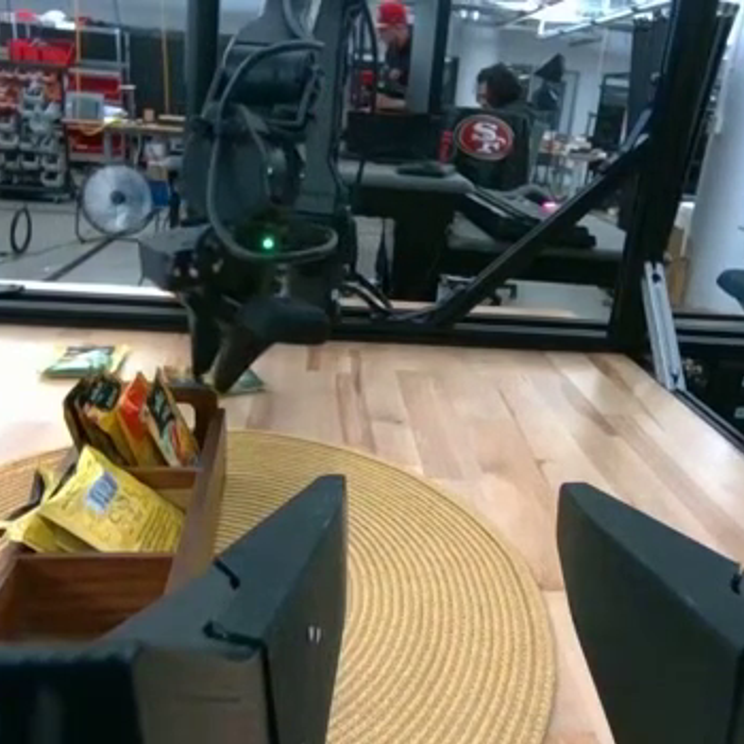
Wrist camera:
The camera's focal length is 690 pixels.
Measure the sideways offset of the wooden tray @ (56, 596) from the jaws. Left 15.3 centimetres
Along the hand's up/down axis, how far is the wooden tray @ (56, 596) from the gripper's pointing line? Down 12.2 centimetres
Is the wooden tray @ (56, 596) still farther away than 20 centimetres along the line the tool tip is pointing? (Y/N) N
